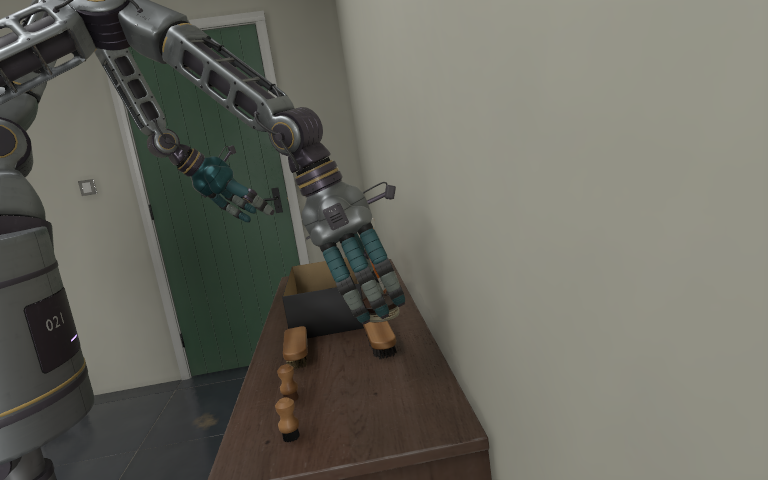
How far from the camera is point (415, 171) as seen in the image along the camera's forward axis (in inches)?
39.92

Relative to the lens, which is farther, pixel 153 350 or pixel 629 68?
pixel 153 350

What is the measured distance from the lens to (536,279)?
0.448m

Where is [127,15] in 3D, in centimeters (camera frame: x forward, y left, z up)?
(91.1, 46.9, 41.0)

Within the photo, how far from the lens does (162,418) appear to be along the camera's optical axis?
2.645 m

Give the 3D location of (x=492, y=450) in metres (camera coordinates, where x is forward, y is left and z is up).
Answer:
(0.736, -0.160, -0.311)

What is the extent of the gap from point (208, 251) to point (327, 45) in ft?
4.548

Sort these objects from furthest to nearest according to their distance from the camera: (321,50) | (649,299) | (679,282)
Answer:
(321,50), (649,299), (679,282)

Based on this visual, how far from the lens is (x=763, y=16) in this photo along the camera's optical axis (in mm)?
182

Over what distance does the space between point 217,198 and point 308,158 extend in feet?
2.797

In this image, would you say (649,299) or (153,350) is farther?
(153,350)

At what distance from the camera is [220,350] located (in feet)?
10.139

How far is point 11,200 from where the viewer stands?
1.073 metres

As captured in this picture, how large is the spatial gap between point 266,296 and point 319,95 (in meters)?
1.244

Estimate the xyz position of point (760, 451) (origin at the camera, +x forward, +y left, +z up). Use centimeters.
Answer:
(21.8, -16.5, -9.2)

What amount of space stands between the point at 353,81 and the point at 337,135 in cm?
56.4

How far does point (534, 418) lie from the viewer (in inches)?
20.40

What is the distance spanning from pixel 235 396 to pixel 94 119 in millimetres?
1727

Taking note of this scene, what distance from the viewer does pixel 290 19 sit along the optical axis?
278.2cm

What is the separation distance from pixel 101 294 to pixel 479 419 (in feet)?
9.267

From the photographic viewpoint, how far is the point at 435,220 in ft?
2.904

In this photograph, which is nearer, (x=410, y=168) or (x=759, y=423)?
(x=759, y=423)

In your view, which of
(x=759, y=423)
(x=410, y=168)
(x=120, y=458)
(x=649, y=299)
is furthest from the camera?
(x=120, y=458)
